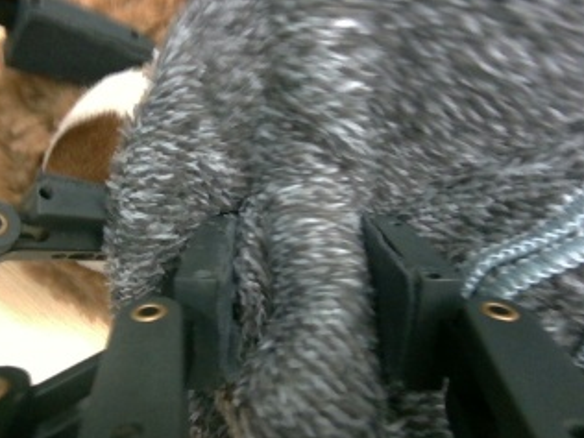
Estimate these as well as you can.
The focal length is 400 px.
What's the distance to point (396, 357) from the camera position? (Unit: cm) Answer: 7.5 centimeters
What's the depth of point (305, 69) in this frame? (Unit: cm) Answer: 8.7 centimeters
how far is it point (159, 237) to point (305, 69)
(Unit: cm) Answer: 4.8 centimeters
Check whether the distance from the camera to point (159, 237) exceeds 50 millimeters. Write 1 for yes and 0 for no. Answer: 1
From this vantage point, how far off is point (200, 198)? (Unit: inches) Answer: 3.5 inches
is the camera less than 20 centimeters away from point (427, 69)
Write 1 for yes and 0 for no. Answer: 1
